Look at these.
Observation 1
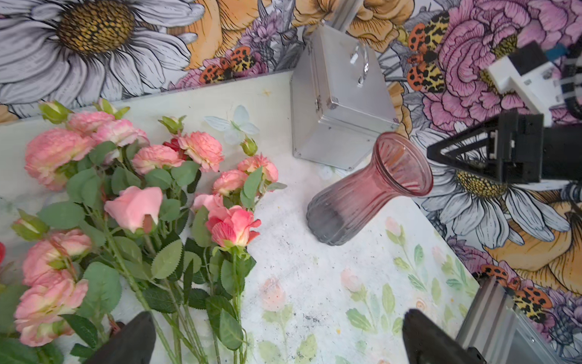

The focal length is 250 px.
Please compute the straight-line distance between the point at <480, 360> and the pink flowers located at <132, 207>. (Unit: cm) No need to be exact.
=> 68
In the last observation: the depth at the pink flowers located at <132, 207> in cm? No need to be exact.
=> 30
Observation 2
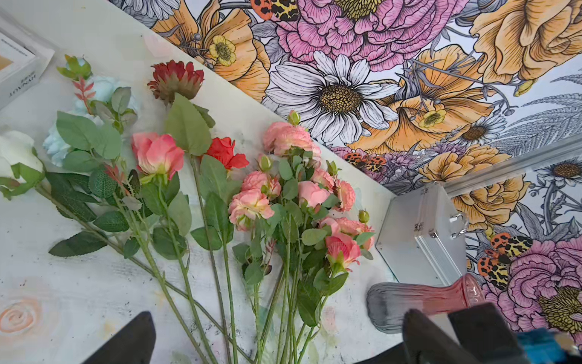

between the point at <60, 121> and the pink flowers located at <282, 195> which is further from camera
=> pink flowers located at <282, 195>
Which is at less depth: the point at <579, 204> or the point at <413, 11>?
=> point at <413, 11>
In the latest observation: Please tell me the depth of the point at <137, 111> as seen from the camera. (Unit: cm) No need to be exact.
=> 35
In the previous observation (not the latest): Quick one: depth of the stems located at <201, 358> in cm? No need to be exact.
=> 30
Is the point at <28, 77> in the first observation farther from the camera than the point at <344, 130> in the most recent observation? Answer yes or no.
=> No.
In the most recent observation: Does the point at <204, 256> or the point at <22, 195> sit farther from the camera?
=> point at <204, 256>
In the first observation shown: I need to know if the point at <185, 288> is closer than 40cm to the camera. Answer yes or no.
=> Yes.
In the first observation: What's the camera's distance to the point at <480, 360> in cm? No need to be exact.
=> 52
